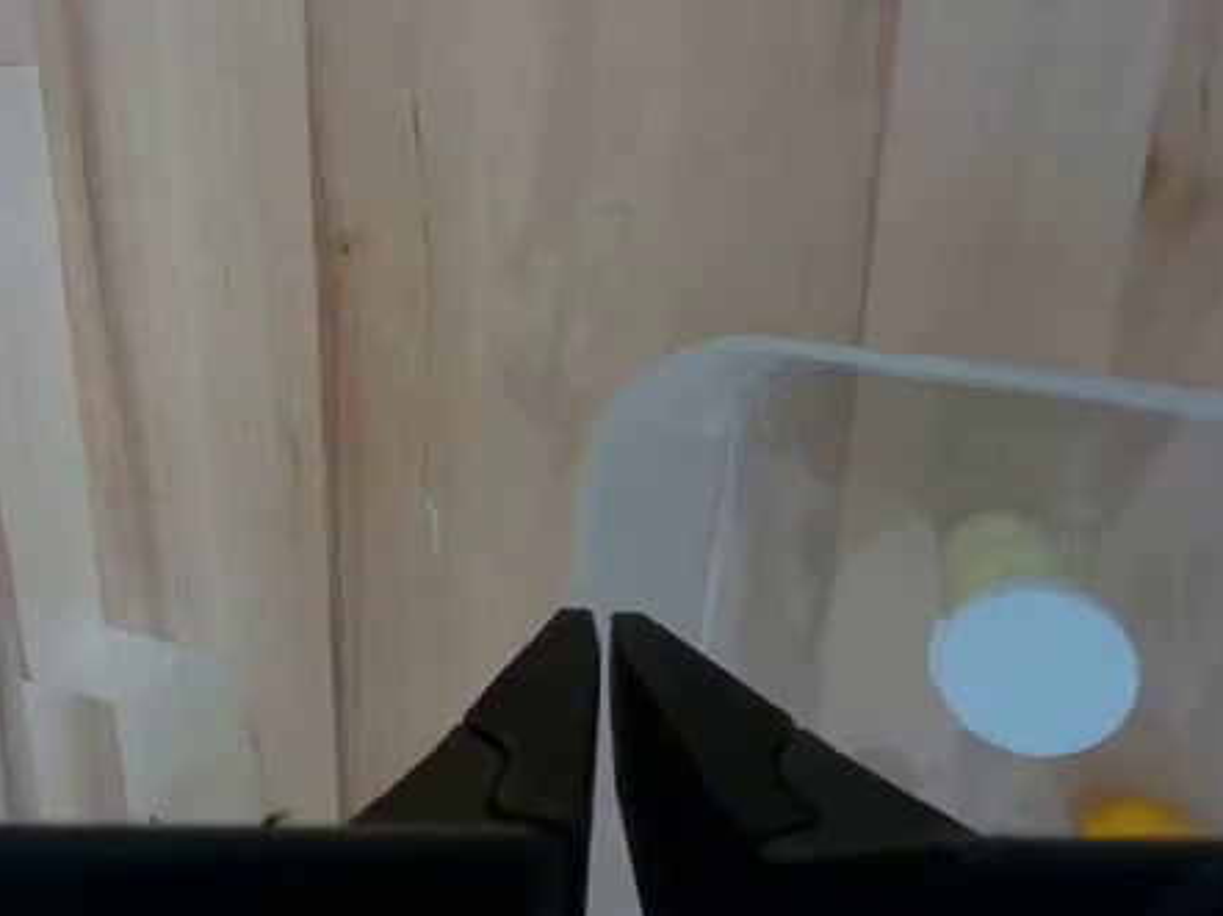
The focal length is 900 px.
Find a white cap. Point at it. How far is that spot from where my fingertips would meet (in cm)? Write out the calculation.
Where the fingertips would meet: pixel (615, 663), depth ~ 11.0 cm
White cap: pixel (1033, 651), depth ~ 13.6 cm
Forward = object depth - fingertip depth = 13.6 - 11.0 = 2.6 cm
Right of the fingertips ~ 6.7 cm
Down from the fingertips ~ 0.3 cm
Straight-line distance = sqrt(forward**2 + right**2 + down**2) = sqrt(2.6**2 + 6.7**2 + 0.3**2) = 7.2 cm
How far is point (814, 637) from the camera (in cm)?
21.5
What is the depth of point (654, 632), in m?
0.10
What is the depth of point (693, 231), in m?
0.20
